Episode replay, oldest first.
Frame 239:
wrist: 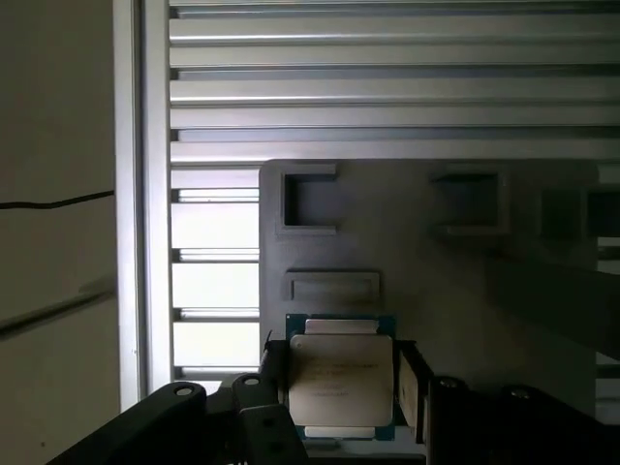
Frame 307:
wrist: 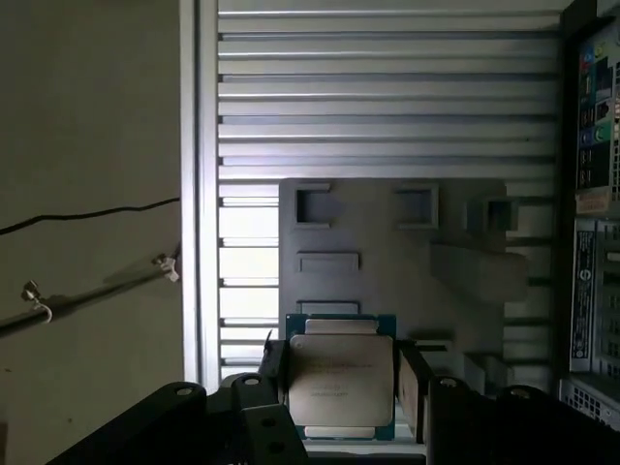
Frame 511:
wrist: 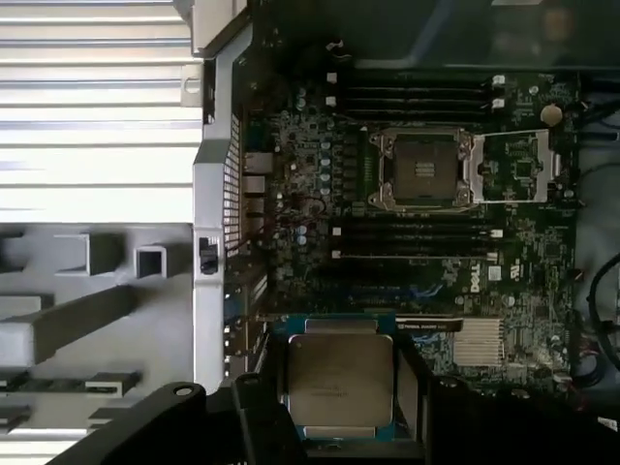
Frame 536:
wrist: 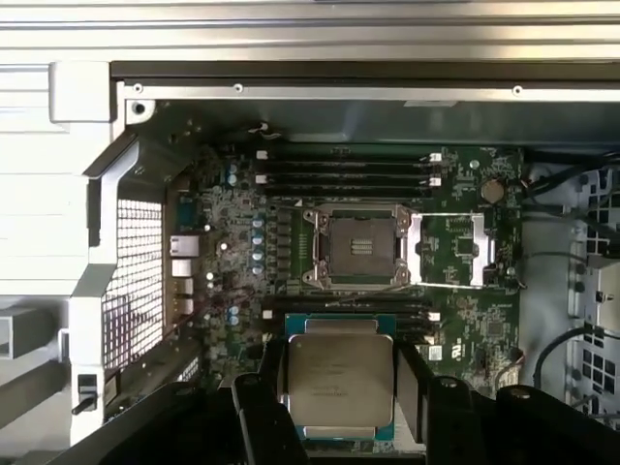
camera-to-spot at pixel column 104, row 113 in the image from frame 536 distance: 19 centimeters
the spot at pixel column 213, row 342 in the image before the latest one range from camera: 21 centimeters
